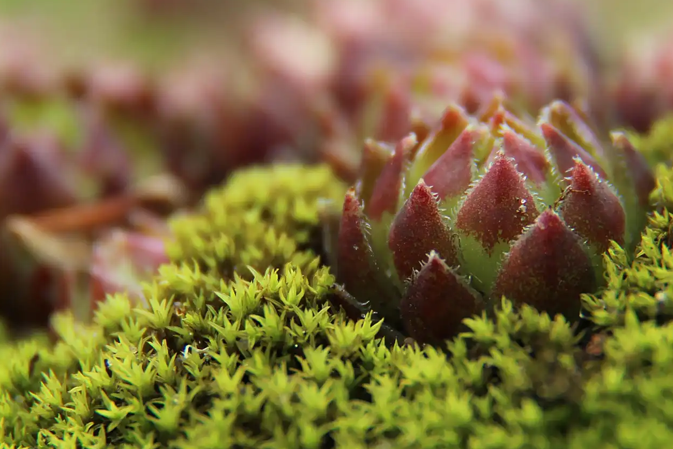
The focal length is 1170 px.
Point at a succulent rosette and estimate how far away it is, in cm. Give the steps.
Position in the image: (487, 218)
Edges: (332, 261), (650, 171)
Span in pixels = sqrt((650 - 332)^2 + (261 - 171)^2) = 330 px
Physical span ≈ 2.8 cm
Distance = focal length * physical span / span in pixels = 1170 * 2.8 / 330 = 9.9 cm
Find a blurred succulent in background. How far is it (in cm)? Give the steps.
Position in the image: (428, 51)
Edges: (261, 70), (589, 32)
Span in pixels = sqrt((589 - 261)^2 + (70 - 32)^2) = 330 px
Physical span ≈ 4.6 cm
Distance = focal length * physical span / span in pixels = 1170 * 4.6 / 330 = 16.3 cm
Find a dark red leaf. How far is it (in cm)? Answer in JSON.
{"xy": [546, 269], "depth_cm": 9.5}
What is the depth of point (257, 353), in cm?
9.4
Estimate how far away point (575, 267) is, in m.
0.096
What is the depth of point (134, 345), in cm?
9.9
